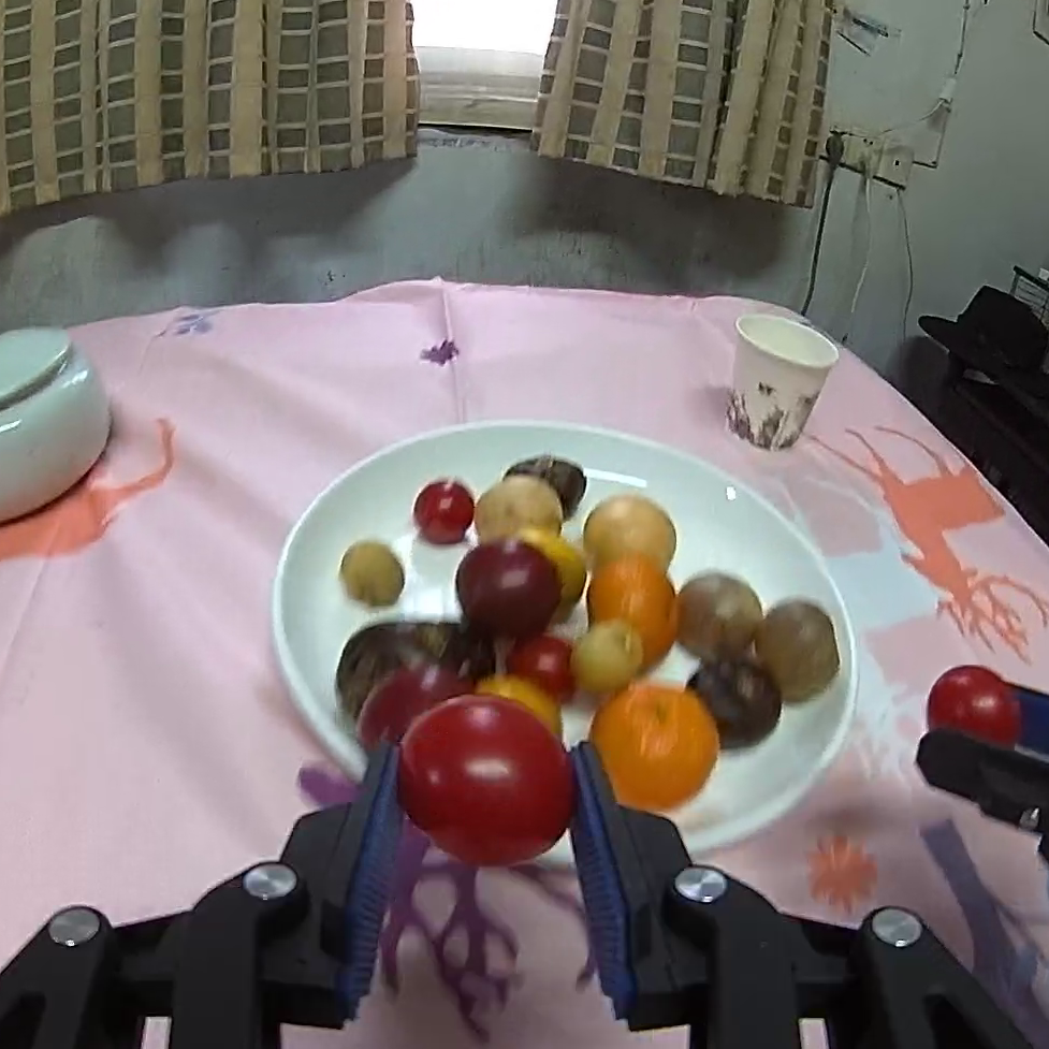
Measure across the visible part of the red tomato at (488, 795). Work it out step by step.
Actual span ≈ 3.1 cm
Edges: (467, 693), (503, 866)
Span in pixels = √((503 − 467)² + (866 − 693)²) = 177 px
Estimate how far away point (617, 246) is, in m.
0.96
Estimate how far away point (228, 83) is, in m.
0.56
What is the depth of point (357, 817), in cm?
9.5
